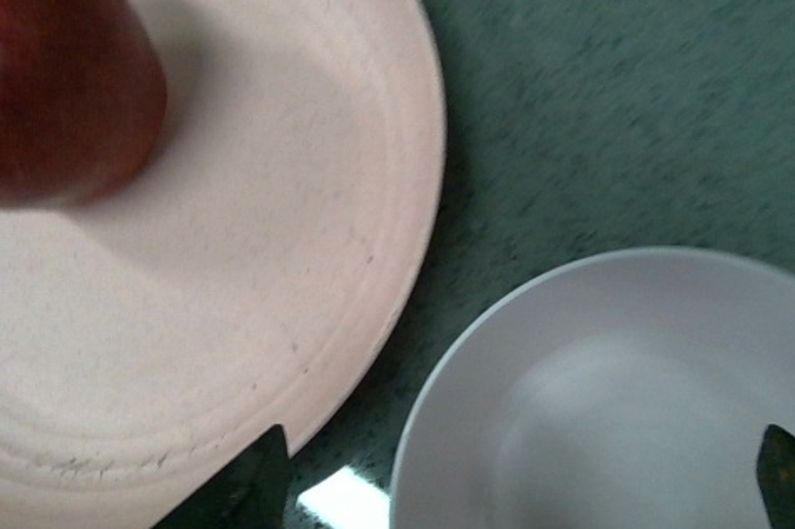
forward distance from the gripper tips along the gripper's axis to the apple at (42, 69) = 0.096 m
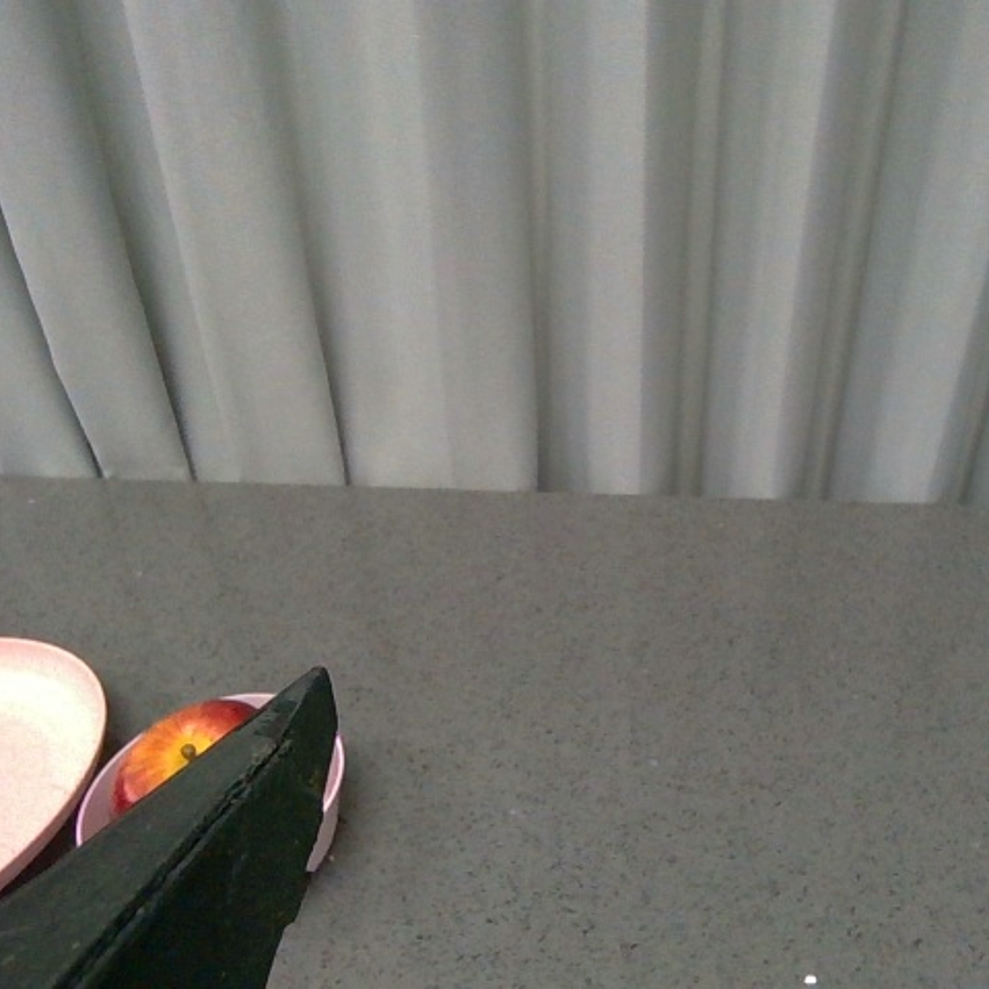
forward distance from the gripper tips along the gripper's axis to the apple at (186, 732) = 0.210 m
